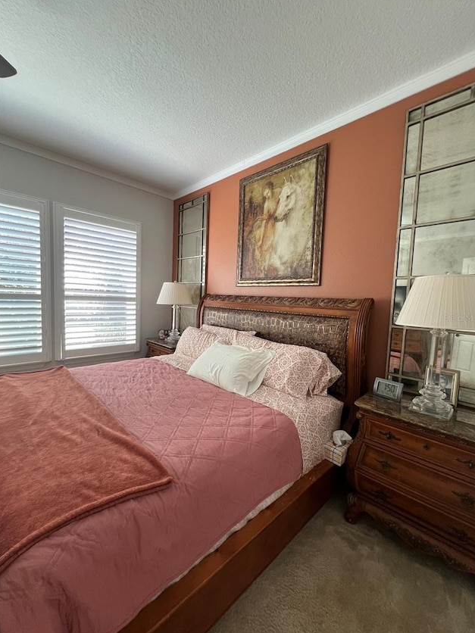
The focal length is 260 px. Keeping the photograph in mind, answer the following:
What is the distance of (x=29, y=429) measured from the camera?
52.0 inches

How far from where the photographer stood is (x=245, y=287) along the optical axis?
117 inches

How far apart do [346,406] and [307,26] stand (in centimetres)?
237

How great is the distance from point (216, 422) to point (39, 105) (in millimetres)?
2834

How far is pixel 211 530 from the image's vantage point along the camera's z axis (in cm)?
103

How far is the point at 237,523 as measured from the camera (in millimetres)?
1154

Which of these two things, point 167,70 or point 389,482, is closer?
point 389,482

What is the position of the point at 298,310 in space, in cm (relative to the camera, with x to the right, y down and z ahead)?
(53, -5, 232)

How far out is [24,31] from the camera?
5.05 feet

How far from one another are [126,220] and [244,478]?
340cm

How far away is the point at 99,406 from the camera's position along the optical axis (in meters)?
1.59

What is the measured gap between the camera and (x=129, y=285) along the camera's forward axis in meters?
3.61

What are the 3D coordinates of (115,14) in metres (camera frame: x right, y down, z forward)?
(-0.66, -1.63, 1.44)

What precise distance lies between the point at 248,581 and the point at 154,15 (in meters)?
2.89

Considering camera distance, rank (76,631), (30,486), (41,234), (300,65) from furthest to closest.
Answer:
(41,234)
(300,65)
(30,486)
(76,631)

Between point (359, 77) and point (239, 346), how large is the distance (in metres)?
2.10

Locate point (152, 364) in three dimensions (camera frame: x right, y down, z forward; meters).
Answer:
(-0.82, 0.46, 2.53)

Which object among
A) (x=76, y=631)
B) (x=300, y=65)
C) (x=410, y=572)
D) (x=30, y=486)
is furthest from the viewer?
(x=300, y=65)

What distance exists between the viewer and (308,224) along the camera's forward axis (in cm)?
238

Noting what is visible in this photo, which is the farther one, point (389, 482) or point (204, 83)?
point (204, 83)

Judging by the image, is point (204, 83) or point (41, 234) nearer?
point (204, 83)

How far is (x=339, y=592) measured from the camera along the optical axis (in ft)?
4.20

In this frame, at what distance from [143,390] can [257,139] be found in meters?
2.46
